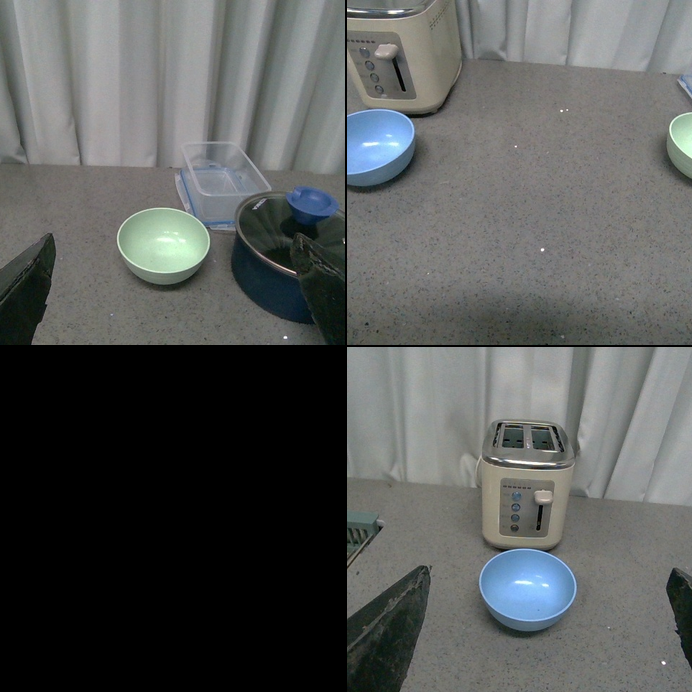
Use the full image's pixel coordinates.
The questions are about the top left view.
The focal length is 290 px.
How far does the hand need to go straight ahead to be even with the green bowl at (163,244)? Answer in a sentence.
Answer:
The forward distance from the fingertips along the gripper's pointing direction to the green bowl at (163,244) is 10.7 inches.
